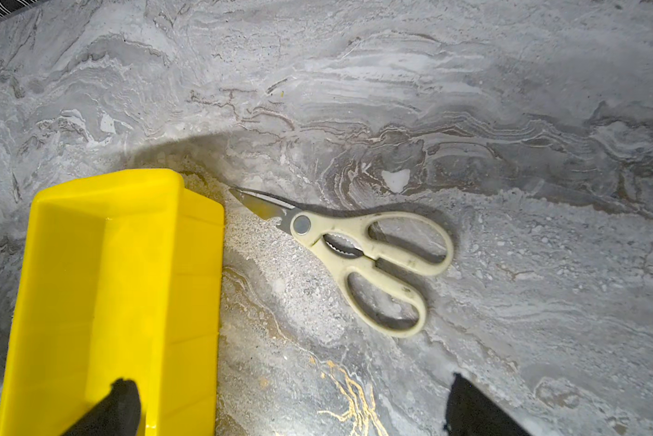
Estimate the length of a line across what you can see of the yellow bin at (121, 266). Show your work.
Physical size: about 18.5 cm
Opposite edges: (13, 322), (216, 344)
Size in the image = sqrt((216 - 13)^2 + (344 - 322)^2) = 204 px
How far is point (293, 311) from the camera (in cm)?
25.9
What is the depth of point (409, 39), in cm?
25.8
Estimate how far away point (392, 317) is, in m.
0.23
